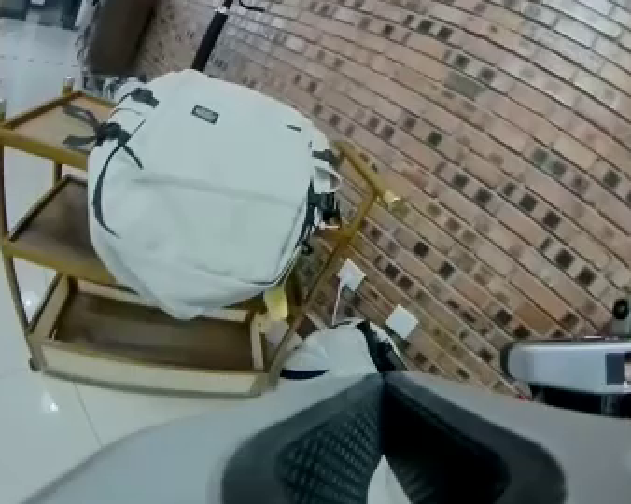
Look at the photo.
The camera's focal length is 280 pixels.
Tell me the distance from the viewpoint to the surface at (588, 325).
=> 20.4 inches
What's the distance to the point near (202, 213) from the camera position?
=> 15.0 inches
What distance separates the point near (202, 213) from the surface at (223, 66)?
=> 54.8 inches
Range to the surface at (523, 247)?
=> 24.2 inches
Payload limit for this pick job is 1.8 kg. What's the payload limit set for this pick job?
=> 1.8 kg
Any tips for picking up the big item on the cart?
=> Grip a strap or handle, lift slowly, watch for snags.
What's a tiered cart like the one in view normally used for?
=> It's used for holding or moving items on its shelves.
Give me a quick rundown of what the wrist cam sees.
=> A white bag with dark straps and buckles is resting on a tiered cart with a gold-coloured frame, next to a brick wall. Another pale item with dark trim sits lower down near the wall, and the floor is white and shiny. The gripper's fingers fill the bottom of the view.
